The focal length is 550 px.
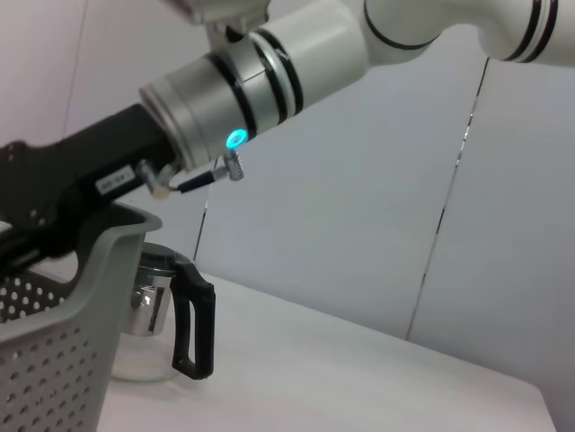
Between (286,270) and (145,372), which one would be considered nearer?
(145,372)

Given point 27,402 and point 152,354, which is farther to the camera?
point 152,354

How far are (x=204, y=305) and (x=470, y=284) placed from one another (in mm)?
516

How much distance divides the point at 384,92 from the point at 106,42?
43.3 cm

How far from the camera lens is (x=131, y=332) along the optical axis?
534 millimetres

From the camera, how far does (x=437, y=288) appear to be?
876mm

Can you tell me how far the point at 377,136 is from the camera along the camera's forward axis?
872 mm

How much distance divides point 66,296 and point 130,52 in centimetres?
56.4

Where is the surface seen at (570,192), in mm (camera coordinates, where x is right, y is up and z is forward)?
(428, 41, 821)

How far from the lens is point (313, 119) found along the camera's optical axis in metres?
0.891

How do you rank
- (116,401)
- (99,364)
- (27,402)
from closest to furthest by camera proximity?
(27,402) → (99,364) → (116,401)

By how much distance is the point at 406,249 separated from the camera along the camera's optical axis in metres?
0.880

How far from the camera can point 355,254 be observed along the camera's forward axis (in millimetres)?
898

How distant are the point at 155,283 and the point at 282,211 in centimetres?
43.1

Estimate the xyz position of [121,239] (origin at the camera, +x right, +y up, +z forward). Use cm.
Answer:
(-8.1, -1.0, 27.9)

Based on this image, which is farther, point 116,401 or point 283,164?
point 283,164

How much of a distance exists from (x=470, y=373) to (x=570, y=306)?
199 millimetres

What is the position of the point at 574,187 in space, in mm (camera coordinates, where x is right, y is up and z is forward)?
(434, 48, 819)

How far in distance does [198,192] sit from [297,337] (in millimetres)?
330

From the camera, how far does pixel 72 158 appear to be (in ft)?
1.036

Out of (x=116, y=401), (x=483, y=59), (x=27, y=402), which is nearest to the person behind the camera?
(x=27, y=402)

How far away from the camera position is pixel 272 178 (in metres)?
0.915

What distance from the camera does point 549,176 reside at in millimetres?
825
